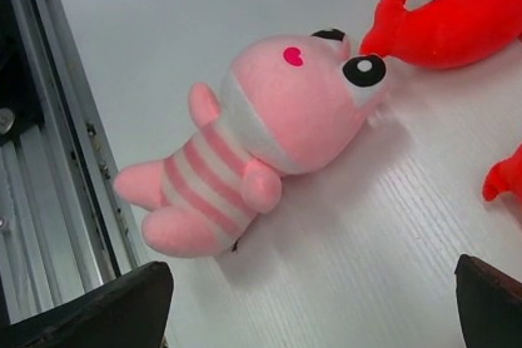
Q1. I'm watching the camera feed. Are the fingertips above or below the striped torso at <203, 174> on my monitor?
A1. Below

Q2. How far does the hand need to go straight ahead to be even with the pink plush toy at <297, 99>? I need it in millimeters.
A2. ~164 millimeters

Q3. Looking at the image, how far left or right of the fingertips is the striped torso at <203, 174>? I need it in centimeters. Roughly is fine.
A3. Left 8 centimeters

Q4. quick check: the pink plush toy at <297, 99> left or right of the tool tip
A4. Left

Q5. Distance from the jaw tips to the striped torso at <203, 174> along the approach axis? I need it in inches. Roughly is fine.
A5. ~6 inches

